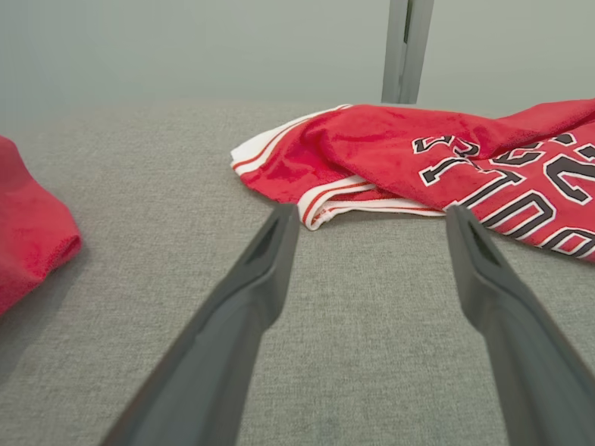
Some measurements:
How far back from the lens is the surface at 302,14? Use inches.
25.1 inches.
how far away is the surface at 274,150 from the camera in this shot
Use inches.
11.0 inches.
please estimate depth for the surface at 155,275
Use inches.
9.2 inches.
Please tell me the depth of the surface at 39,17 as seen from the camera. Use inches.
26.4 inches.
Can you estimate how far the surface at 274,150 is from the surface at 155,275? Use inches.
4.6 inches.
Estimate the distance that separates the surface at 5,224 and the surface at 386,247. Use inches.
8.4 inches.
